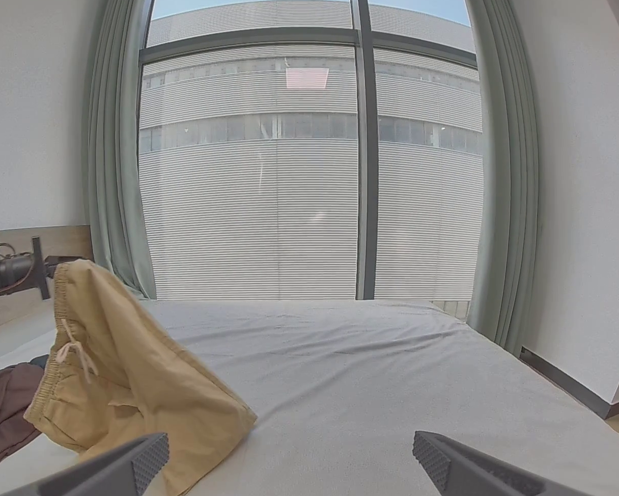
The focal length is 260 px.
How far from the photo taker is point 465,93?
1525 millimetres

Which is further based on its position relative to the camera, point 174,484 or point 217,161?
point 217,161

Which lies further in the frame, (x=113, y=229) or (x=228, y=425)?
(x=113, y=229)

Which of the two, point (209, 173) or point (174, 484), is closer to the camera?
point (174, 484)

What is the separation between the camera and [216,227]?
5.115ft

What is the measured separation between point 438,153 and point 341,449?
5.384 feet

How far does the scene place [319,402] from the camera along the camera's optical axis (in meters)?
0.531

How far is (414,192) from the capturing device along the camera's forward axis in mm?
1520

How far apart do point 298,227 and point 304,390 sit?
112.2 cm

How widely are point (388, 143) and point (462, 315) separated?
115.3 centimetres

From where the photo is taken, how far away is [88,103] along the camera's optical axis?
1242mm

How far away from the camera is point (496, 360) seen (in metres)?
0.720

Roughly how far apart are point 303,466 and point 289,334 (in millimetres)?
606

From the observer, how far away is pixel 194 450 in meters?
0.338

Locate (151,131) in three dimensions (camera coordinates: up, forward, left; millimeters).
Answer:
(790, 1497, 986)

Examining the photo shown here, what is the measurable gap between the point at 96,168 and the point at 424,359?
184.6cm

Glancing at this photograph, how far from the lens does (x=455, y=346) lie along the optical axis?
2.732 feet

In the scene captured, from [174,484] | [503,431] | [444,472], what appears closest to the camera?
[444,472]

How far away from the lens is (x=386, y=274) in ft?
5.002

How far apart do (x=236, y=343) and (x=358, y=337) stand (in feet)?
1.464

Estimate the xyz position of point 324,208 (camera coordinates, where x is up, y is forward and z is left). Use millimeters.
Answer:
(237, 1605, -90)

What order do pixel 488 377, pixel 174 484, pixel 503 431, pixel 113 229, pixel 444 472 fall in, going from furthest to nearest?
pixel 113 229
pixel 488 377
pixel 503 431
pixel 174 484
pixel 444 472

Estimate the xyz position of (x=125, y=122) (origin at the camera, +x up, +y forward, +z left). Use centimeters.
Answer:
(77.3, 128.3, 103.1)
